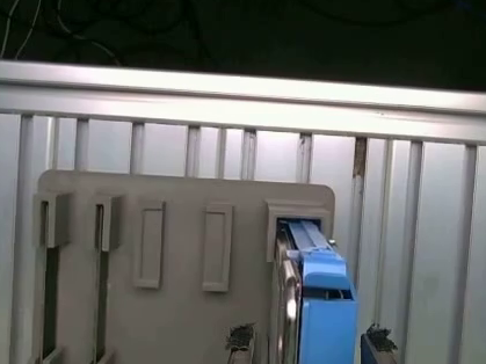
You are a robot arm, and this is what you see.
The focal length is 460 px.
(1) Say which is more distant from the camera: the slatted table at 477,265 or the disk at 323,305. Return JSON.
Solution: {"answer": "slatted table"}
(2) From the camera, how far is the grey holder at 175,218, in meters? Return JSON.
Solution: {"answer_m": 0.321}
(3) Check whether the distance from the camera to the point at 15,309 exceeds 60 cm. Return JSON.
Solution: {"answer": false}
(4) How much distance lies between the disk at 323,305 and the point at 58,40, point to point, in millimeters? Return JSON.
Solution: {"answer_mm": 1185}
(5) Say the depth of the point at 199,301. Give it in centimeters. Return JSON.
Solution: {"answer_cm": 32.4}
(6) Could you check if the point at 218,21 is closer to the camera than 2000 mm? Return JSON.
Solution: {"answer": true}
